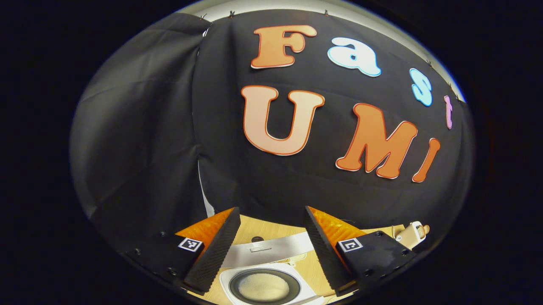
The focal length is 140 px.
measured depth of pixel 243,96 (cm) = 50.1
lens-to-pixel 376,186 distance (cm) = 50.2
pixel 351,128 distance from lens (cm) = 44.2
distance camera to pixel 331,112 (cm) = 43.9
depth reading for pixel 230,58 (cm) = 45.1
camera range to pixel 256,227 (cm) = 58.6
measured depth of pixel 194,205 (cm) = 69.7
